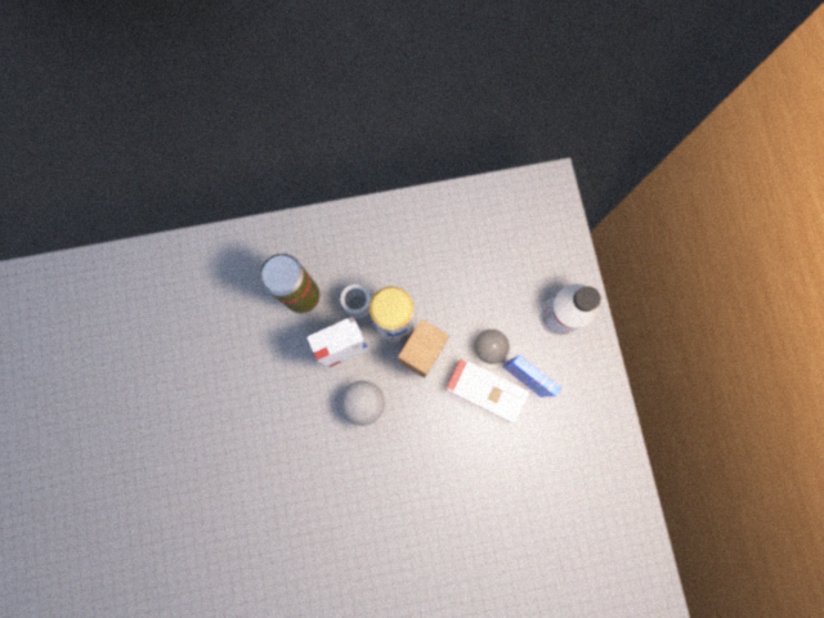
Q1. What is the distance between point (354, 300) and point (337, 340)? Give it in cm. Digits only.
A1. 13.6

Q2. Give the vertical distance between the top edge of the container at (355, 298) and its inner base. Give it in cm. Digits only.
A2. 4.9

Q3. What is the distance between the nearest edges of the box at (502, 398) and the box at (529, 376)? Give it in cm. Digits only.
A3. 0.8

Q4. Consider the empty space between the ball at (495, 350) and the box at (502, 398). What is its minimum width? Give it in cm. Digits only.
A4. 1.0

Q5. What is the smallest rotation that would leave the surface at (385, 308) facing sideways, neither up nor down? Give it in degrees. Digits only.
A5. 90

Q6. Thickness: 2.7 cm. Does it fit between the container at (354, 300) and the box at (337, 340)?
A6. Nope.

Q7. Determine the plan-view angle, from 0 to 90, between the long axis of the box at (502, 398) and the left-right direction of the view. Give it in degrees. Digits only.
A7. 26

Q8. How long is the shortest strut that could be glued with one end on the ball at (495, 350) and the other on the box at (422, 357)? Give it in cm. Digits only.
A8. 3.9

